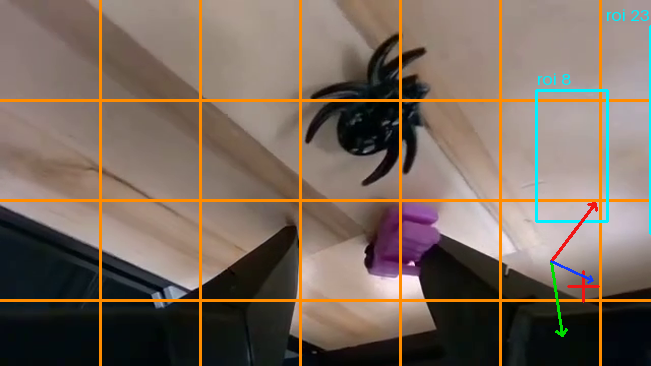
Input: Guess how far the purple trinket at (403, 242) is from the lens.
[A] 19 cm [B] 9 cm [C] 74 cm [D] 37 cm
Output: B
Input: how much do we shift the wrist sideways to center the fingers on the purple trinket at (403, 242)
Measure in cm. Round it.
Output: 1 cm to the right
